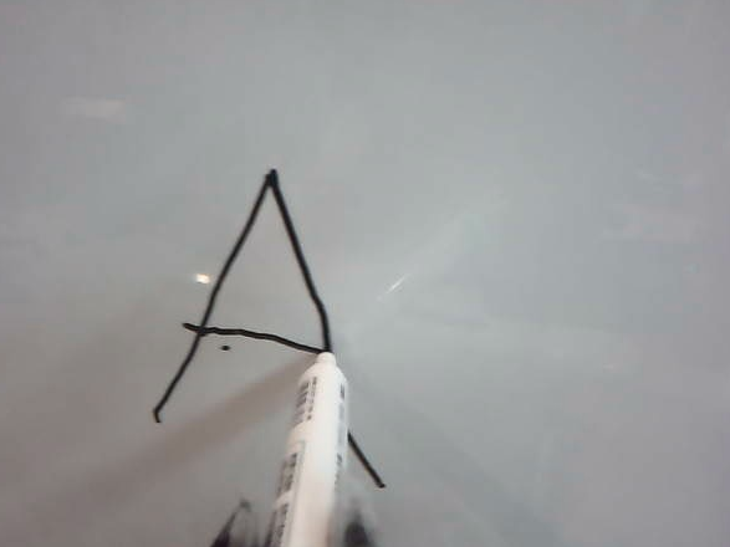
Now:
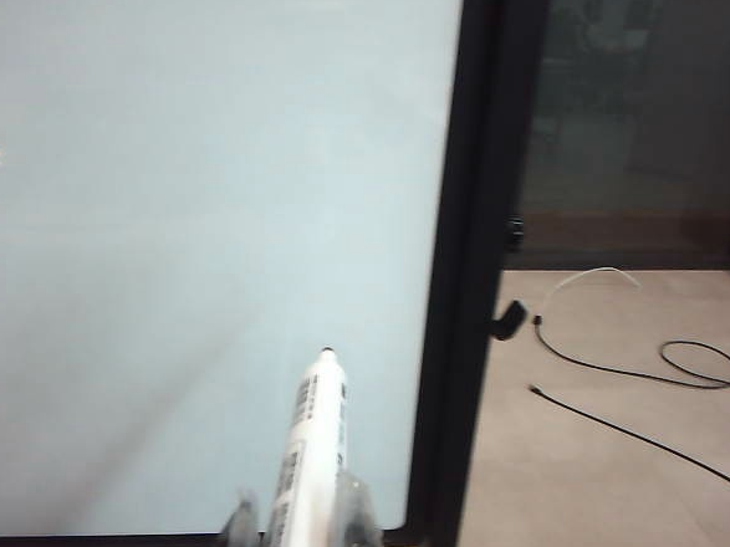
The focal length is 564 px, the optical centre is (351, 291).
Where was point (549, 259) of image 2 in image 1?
out of view
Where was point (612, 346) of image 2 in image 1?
out of view
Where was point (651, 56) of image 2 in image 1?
out of view
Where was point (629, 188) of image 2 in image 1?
out of view
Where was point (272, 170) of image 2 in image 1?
out of view
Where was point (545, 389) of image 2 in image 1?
out of view
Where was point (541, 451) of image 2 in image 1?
out of view
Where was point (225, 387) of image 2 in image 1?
out of view
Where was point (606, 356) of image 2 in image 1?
out of view
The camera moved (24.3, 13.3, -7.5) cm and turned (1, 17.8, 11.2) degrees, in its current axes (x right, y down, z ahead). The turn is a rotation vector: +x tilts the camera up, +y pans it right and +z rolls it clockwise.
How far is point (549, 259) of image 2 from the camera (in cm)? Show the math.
Same point in image 1: out of view, so can't triangulate
Depth ~ 249.6 cm
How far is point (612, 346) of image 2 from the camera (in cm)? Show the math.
Same point in image 1: out of view, so can't triangulate
Depth ~ 193.6 cm
